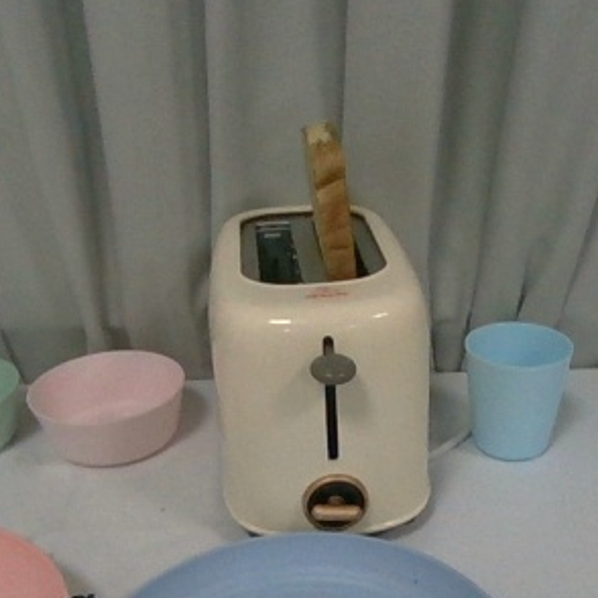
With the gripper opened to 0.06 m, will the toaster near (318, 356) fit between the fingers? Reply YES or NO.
NO
